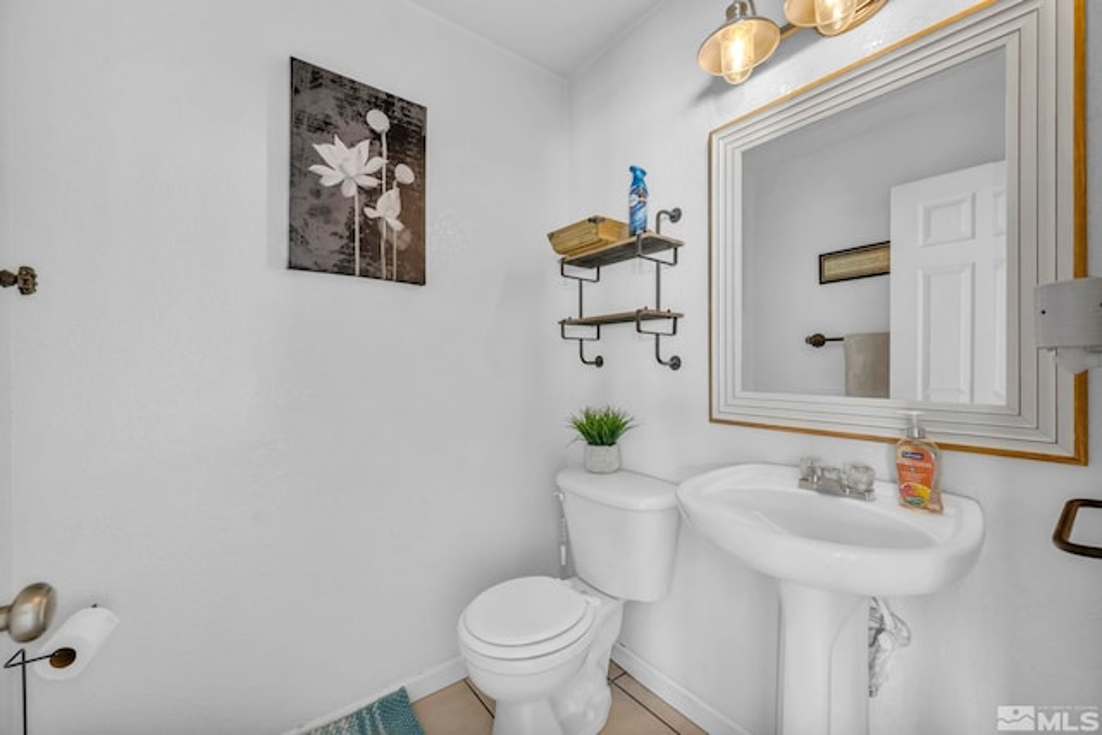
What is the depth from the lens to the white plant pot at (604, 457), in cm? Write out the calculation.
Opposite edges: (584, 459), (620, 459)
True size across the view ≈ 12.9 cm
Size in pixels = 620 - 584 = 36 px
Focal length ≈ 440 px
Depth = focal length × true size / size in pixels = 440 × 12.9 / 36 = 157.7 cm
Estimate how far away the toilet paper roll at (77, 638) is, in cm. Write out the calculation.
Opposite edges: (105, 607), (45, 679)
True size across the view ≈ 19.3 cm
Size in pixels = √((105 - 45)² + (679 - 607)²) = 94 px
Depth = focal length × true size / size in pixels = 440 × 19.3 / 94 = 90.3 cm
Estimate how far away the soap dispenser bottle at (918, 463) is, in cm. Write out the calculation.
Opposite edges: (912, 413), (921, 510)
True size across the view ≈ 19.6 cm
Size in pixels = √((921 - 912)² + (510 - 413)²) = 97 px
Depth = focal length × true size / size in pixels = 440 × 19.6 / 97 = 88.9 cm
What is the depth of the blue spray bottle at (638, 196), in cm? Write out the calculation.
Opposite edges: (638, 166), (637, 235)
True size across the view ≈ 21.4 cm
Size in pixels = √((638 - 637)² + (235 - 166)²) = 69 px
Depth = focal length × true size / size in pixels = 440 × 21.4 / 69 = 136.5 cm
